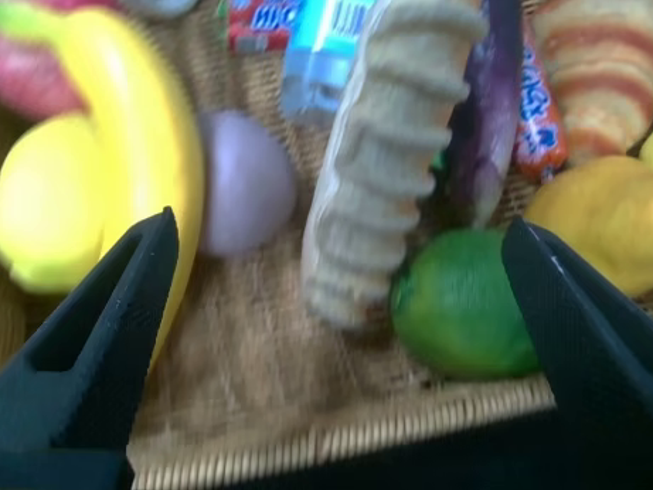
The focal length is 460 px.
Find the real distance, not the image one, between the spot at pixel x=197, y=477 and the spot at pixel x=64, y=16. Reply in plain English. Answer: The distance from the spot at pixel x=197, y=477 to the spot at pixel x=64, y=16 is 17.4 centimeters.
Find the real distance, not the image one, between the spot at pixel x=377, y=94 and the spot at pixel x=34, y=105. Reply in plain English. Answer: The distance from the spot at pixel x=377, y=94 to the spot at pixel x=34, y=105 is 15.4 centimeters.
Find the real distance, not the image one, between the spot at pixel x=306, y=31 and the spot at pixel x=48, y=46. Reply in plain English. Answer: The distance from the spot at pixel x=306, y=31 to the spot at pixel x=48, y=46 is 10.6 centimeters.
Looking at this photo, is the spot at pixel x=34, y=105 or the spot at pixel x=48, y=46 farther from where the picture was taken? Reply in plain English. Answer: When the spot at pixel x=34, y=105 and the spot at pixel x=48, y=46 are compared by camera distance, the farther is the spot at pixel x=34, y=105.
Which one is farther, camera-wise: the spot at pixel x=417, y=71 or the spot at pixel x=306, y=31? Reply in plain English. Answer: Of the spot at pixel x=417, y=71 and the spot at pixel x=306, y=31, the more remote from the camera is the spot at pixel x=306, y=31.
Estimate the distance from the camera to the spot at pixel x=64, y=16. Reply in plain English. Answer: The z-distance from the camera to the spot at pixel x=64, y=16 is 16.9 centimeters.
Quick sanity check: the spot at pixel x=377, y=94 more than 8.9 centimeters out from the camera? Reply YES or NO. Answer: YES.
